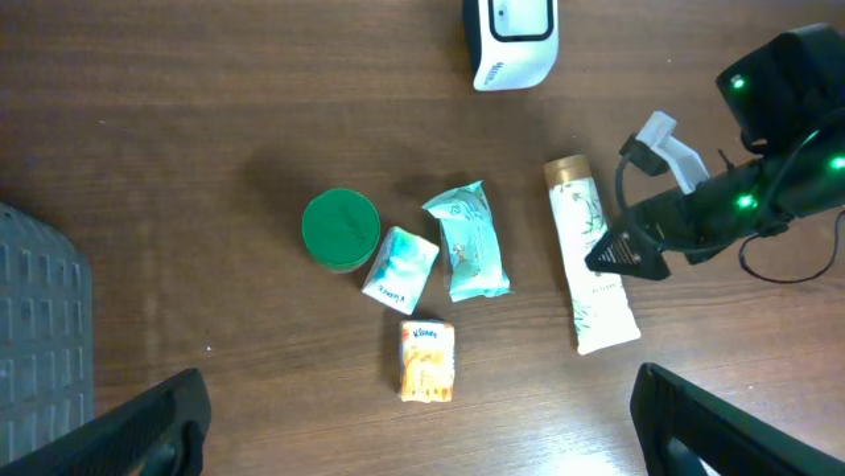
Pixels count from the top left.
lateral gap from the jaws to the green screw lid at (341, 225) = Left by 7.0 centimetres.
sideways alignment to the teal packet at (458, 206) = Right by 3.3 centimetres.
the teal packet at (458, 206) forward distance from tips along the tool axis = 31.9 centimetres.
tool tip to the green screw lid at (341, 225) along axis = 25.9 centimetres.
